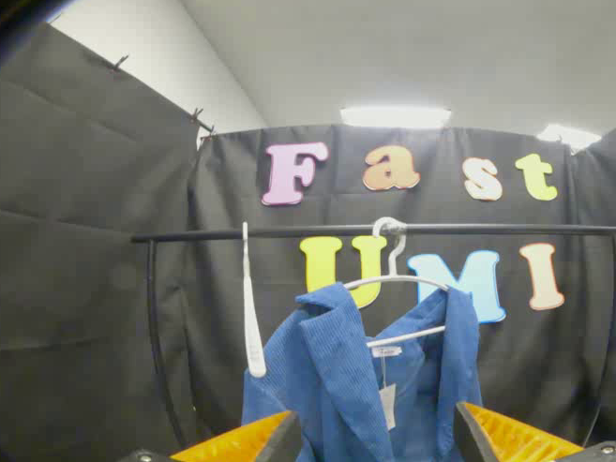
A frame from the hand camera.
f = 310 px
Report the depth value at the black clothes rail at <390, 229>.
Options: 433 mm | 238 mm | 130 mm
433 mm
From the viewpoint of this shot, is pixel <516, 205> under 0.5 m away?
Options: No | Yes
No
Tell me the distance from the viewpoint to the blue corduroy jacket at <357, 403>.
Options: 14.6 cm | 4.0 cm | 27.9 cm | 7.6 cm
27.9 cm
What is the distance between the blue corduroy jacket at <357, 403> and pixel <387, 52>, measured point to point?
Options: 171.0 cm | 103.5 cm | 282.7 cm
282.7 cm
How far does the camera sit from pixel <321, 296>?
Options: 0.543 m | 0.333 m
0.333 m
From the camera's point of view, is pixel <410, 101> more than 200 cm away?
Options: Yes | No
Yes
